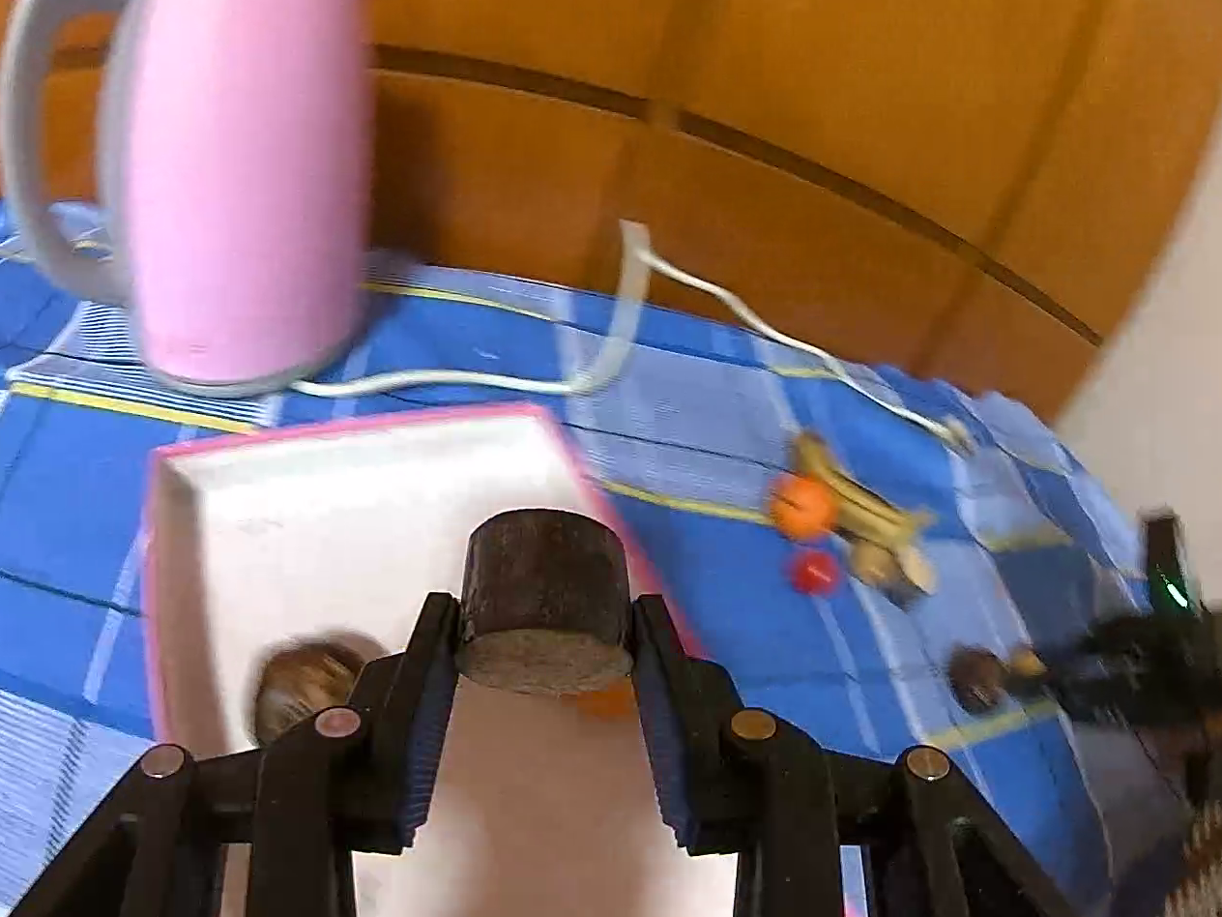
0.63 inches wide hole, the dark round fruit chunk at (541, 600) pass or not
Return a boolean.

False

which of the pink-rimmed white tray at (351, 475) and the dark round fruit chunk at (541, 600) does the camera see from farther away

The pink-rimmed white tray

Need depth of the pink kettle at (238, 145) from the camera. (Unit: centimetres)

~20.4 centimetres

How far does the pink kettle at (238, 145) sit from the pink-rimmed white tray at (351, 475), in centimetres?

~15.9 centimetres

